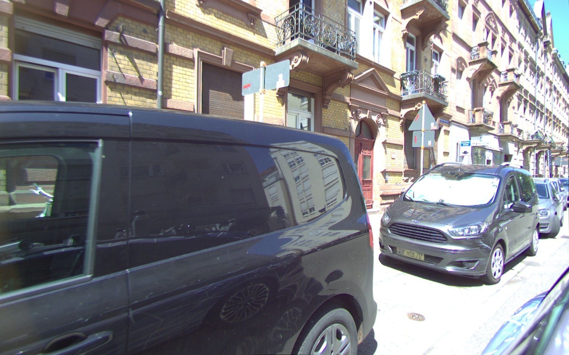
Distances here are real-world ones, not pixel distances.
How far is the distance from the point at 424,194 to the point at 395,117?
7.54 meters

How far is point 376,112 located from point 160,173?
10495 mm

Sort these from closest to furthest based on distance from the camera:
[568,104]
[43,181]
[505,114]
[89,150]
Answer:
[43,181] < [89,150] < [505,114] < [568,104]

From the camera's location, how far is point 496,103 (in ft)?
66.0

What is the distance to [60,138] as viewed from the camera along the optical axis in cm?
106

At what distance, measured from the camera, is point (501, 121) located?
20.9 meters

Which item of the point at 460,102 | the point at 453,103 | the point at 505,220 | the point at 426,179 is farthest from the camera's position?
the point at 460,102

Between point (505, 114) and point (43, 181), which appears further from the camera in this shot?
point (505, 114)

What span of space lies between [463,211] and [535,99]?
109ft

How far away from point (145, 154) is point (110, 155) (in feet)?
0.42

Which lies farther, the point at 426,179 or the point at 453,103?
the point at 453,103

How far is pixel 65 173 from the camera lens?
1035 mm

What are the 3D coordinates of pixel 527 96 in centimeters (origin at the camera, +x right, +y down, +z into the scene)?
(2145, -652, 2559)

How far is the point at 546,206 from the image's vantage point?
717 cm

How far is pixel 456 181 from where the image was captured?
4761 millimetres

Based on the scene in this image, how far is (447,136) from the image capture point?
1489 centimetres

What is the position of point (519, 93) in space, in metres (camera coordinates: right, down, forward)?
(19.69, -6.37, 24.24)

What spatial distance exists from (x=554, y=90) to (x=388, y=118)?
37863 millimetres

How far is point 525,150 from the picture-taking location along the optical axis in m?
26.4

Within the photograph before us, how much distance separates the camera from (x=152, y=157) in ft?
4.11

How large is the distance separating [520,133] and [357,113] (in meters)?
22.1

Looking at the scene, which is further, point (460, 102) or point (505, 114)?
point (505, 114)

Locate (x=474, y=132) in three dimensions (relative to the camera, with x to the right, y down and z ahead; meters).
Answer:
(11.33, -2.31, 17.21)
